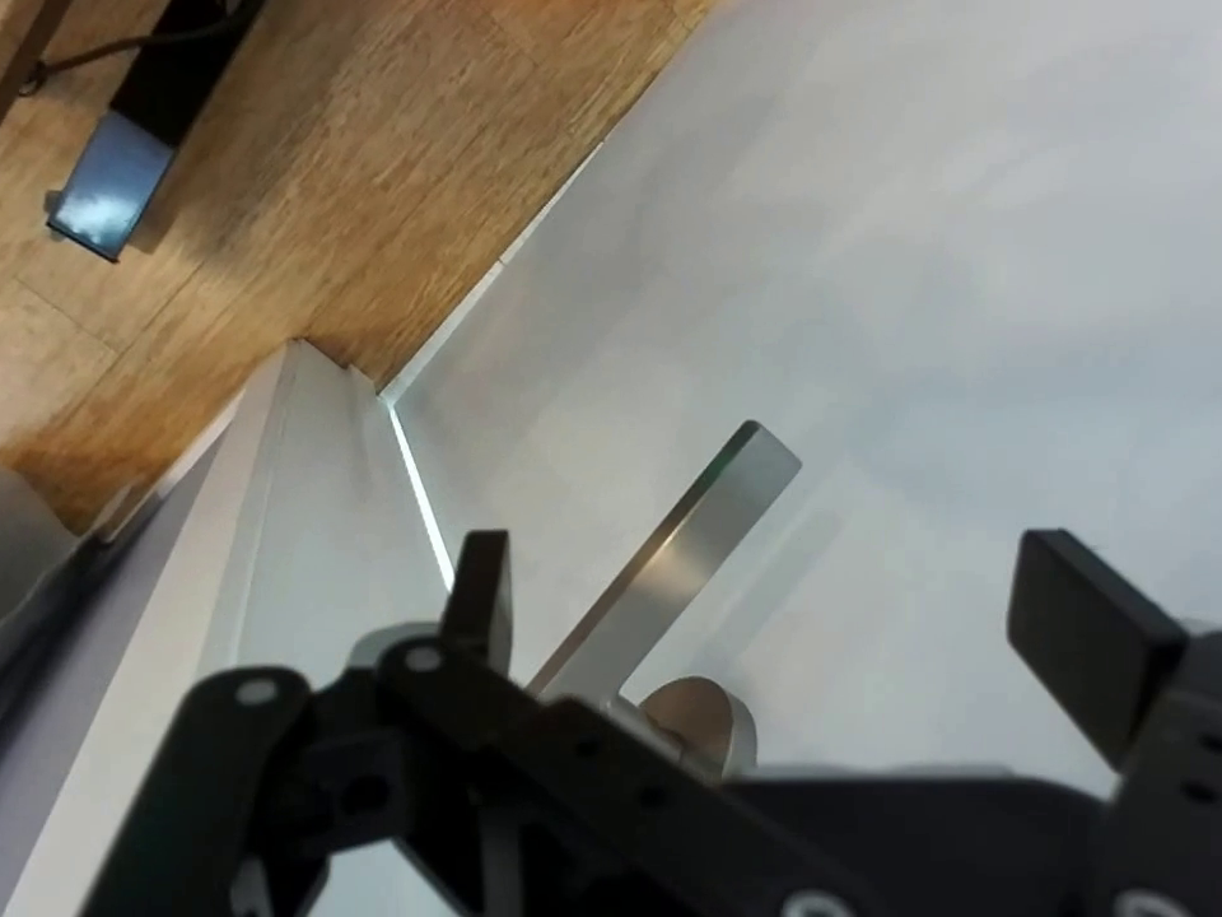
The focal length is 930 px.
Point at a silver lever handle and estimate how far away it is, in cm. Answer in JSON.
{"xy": [689, 545], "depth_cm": 30.1}
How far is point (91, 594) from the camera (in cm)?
92.5
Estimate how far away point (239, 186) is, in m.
1.145
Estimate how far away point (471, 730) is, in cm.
9.9
